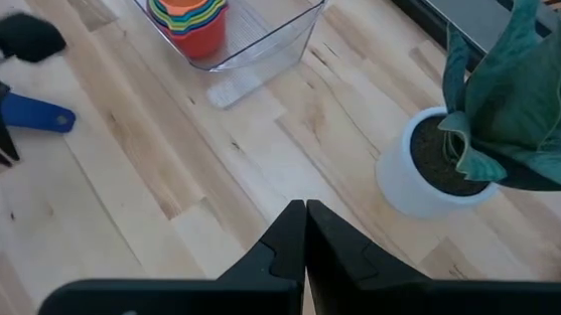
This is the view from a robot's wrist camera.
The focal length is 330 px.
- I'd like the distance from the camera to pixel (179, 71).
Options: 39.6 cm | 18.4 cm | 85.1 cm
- 39.6 cm
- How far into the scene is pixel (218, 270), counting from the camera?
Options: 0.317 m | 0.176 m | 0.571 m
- 0.317 m
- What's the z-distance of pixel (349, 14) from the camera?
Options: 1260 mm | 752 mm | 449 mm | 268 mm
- 449 mm
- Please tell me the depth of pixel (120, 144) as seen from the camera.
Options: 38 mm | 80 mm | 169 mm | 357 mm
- 357 mm
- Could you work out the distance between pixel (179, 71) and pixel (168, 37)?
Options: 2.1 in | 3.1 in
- 2.1 in
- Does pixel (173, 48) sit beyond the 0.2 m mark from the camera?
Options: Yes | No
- Yes
